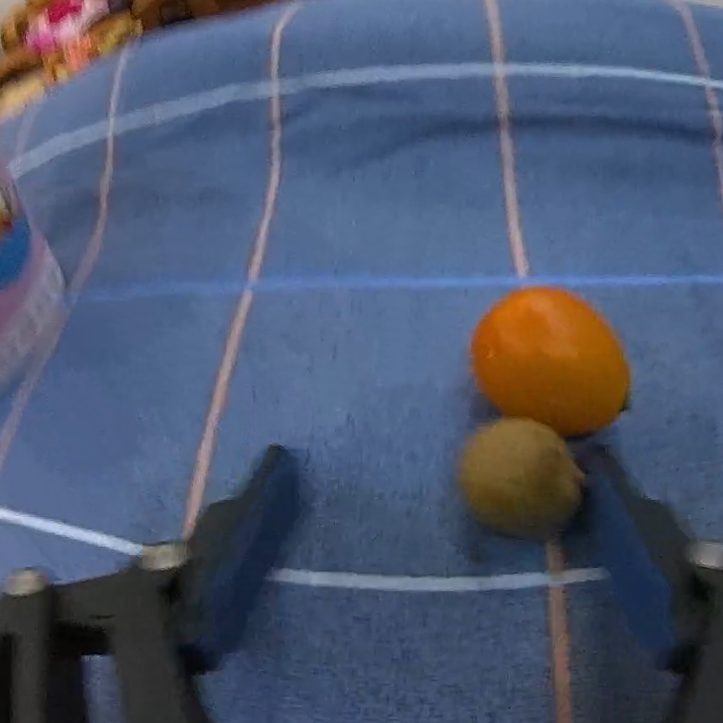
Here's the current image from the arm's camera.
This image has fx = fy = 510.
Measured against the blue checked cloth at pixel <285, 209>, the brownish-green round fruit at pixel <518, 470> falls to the right in the image.
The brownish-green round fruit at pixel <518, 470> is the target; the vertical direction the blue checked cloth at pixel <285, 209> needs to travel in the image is down.
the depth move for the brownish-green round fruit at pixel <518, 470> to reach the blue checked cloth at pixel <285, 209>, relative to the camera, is farther
